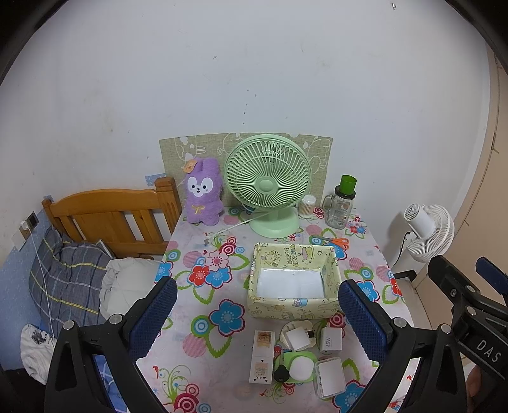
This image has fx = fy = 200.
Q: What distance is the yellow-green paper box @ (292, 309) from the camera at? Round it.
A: Roughly 37 cm.
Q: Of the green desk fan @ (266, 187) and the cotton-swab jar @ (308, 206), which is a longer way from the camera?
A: The cotton-swab jar is deeper.
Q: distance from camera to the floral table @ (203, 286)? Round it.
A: Its depth is about 48 cm.
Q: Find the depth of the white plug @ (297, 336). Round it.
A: The depth is 35 cm.
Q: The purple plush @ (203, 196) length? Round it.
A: 23 cm, roughly.
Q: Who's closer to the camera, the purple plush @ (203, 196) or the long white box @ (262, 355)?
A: The long white box is closer.
